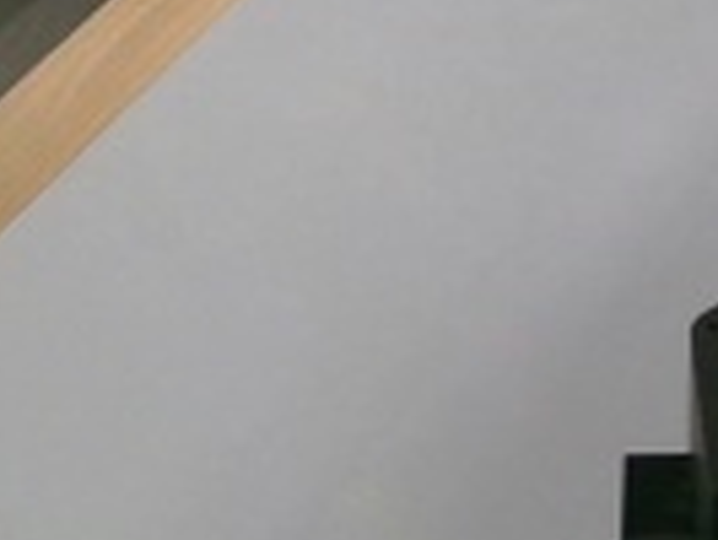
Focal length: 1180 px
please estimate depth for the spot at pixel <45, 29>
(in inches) 67.1
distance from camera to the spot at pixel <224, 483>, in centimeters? 33.1
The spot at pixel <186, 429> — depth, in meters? 0.348
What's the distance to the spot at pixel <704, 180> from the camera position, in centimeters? 33.3
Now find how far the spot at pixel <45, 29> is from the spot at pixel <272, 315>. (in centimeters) 143.0
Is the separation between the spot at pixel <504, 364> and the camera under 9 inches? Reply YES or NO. NO
